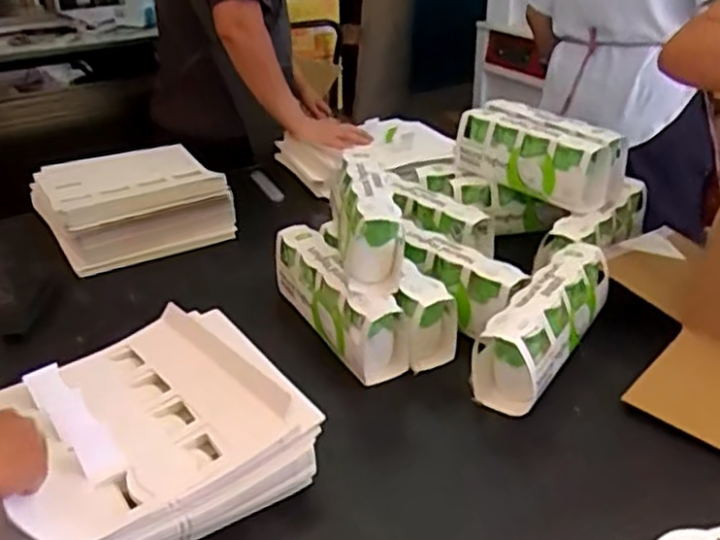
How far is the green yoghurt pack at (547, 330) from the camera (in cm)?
89.0
